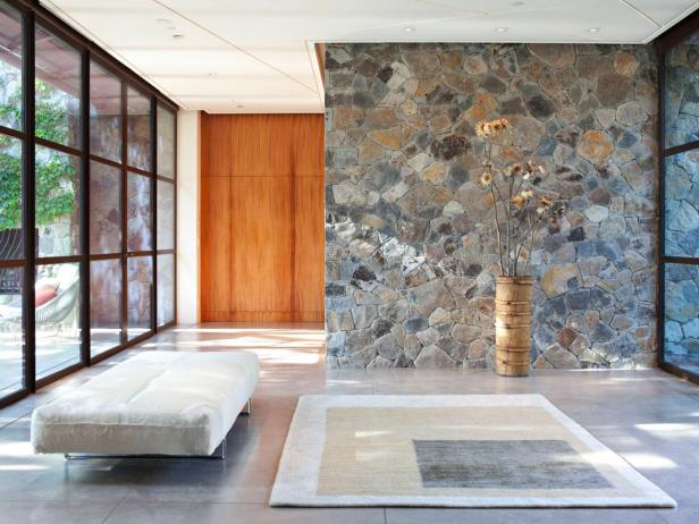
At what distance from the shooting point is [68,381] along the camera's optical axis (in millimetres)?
5812

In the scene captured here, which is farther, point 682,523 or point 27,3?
point 27,3

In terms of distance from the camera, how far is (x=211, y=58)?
688 cm

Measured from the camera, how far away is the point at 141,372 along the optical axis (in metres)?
4.26

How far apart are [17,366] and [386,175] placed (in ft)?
10.5

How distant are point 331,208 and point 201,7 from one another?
1.95m

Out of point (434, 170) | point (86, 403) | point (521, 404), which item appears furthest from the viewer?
point (434, 170)

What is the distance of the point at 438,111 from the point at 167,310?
180 inches

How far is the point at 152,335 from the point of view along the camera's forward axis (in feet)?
28.0

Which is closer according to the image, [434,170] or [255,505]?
[255,505]

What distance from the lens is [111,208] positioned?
7.18 meters

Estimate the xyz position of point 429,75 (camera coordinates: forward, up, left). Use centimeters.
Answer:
(643, 158, -68)

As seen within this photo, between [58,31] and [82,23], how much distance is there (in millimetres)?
219

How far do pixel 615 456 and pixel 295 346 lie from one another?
4.37 m

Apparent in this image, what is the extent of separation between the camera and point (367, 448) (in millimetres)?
3963

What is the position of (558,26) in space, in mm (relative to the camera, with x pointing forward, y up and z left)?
(5836, 1813, -1612)

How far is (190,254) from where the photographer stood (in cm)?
972

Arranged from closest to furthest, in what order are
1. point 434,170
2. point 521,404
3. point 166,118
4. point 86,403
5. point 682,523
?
point 682,523 < point 86,403 < point 521,404 < point 434,170 < point 166,118

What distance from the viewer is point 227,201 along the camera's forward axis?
10078 millimetres

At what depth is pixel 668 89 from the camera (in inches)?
245

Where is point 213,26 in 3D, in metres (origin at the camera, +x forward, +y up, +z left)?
(5.82, 1.81, 1.04)

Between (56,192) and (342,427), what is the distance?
9.96ft

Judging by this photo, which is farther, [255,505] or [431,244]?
[431,244]
